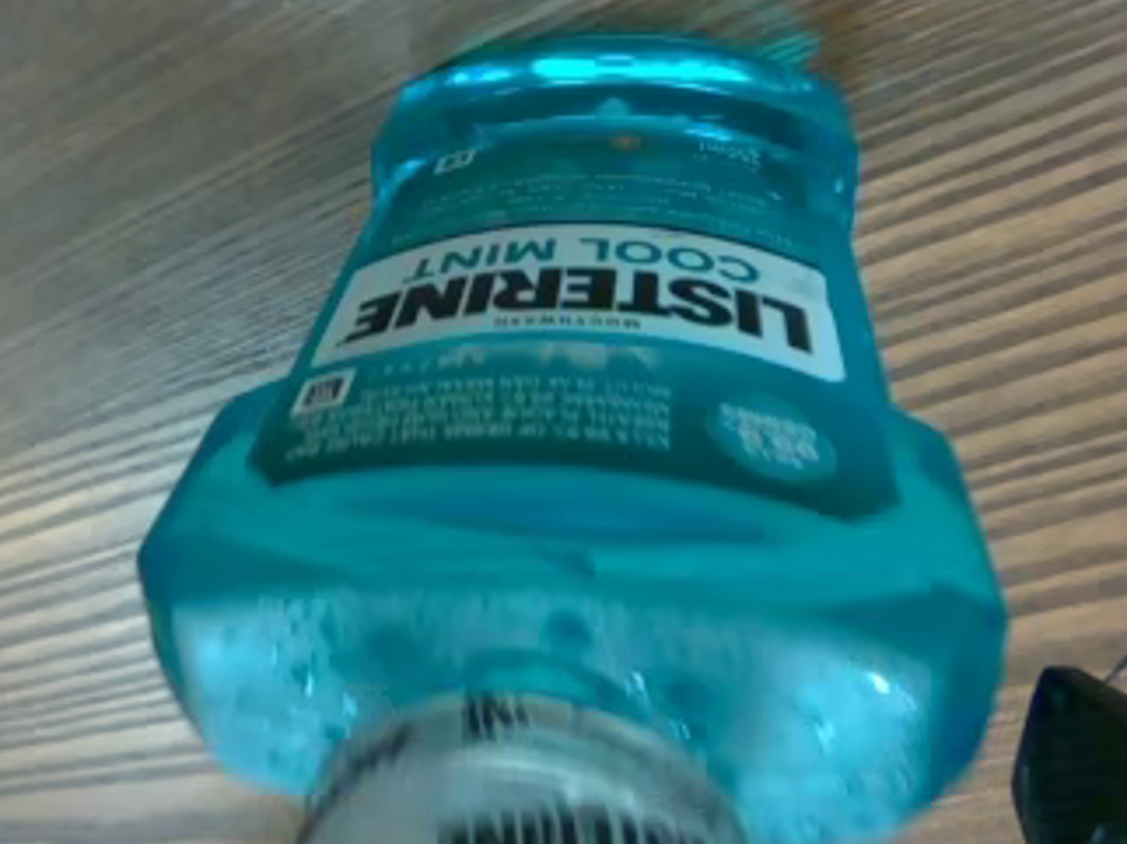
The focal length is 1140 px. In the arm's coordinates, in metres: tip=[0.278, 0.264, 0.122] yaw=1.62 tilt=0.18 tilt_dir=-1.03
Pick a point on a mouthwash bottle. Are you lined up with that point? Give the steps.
Mouthwash bottle: pixel (572, 583)
Spot straight below the gripper: (588, 144)
Offset right in the picture ≈ 0.008 m
Offset up in the picture ≈ 0.017 m (measured parallel to the ground, though from here the point appears below the landing spot)
Picture right, in the arm's axes = (cos(yaw), sin(yaw)) = (cos(1.62), sin(1.62)) = (-0.049, 0.999)
Picture up, in the arm's axes = (-sin(yaw), cos(yaw)) = (-0.999, -0.049)
Move = offset right × picture right + offset up × picture up = 0.008 × (-0.049, 0.999) + 0.017 × (-0.999, -0.049) = (-0.017, 0.007) m
New position = tip + move = (0.278, 0.264) + (-0.017, 0.007) = (0.261, 0.271) m
Length of the move = √((-0.017)² + 0.007²) = 0.018 m
Lined up (within 0.02 m)? 0.018 < 0.02, so yes
